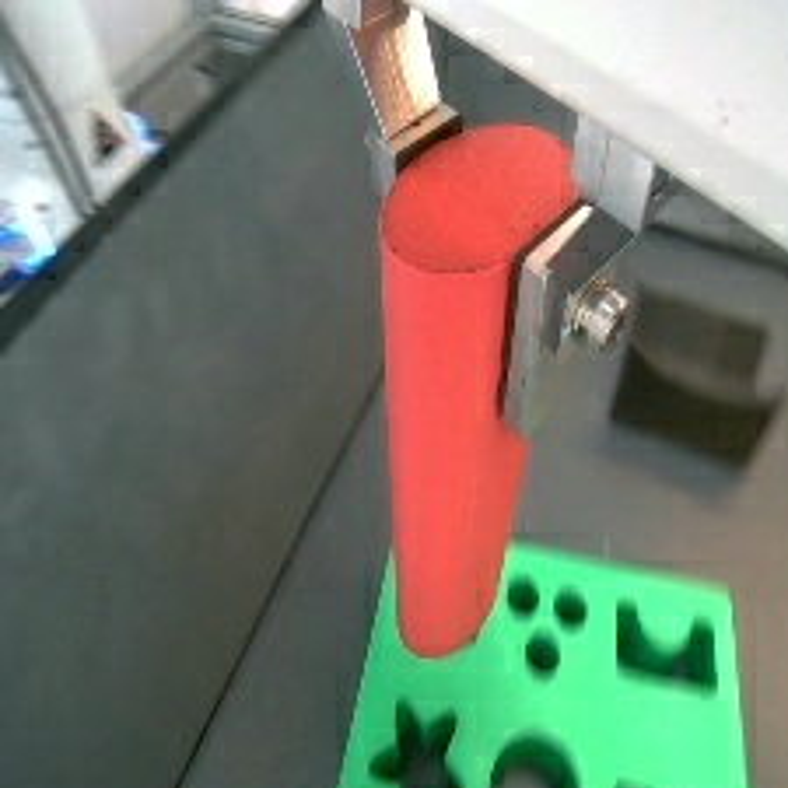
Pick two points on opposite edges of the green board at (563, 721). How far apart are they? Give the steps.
Actual size ≈ 23.1 cm
Edge pixels: (355, 721), (740, 721)
Size in pixels = 740 − 355 = 385 px
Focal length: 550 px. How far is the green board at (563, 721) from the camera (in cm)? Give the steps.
Distance = focal length × actual size / size in pixels = 550 × 23.1 / 385 = 33.0 cm
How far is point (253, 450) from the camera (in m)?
0.42
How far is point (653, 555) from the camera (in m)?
0.43
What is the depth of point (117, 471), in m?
0.36
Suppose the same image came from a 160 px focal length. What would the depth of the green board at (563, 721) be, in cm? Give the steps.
Distance = focal length × actual size / size in pixels = 160 × 23.1 / 385 = 9.6 cm
